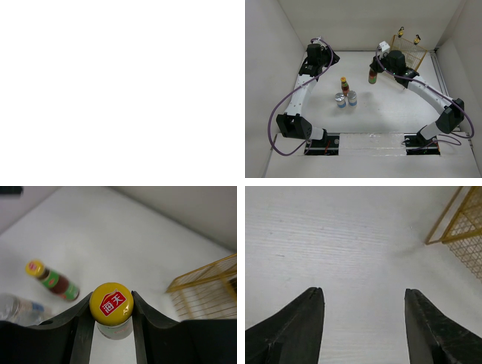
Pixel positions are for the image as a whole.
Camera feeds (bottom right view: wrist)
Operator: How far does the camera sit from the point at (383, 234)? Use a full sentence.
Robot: The range from the camera to the point at (383, 234) is 19.3 inches.
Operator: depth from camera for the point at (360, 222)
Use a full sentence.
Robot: Looking through the camera, the point at (360, 222) is about 18.6 inches away.
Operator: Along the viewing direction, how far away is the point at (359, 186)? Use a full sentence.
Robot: The camera is separated from the point at (359, 186) by 18.8 inches.
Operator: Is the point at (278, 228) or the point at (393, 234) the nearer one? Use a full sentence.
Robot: Of the two, the point at (278, 228) and the point at (393, 234), the one nearest the camera is the point at (278, 228).
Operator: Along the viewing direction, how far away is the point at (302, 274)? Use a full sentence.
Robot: The z-distance from the camera to the point at (302, 274) is 16.8 inches.
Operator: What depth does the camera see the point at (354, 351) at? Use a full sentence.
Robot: The point at (354, 351) lies at roughly 17.8 inches from the camera.
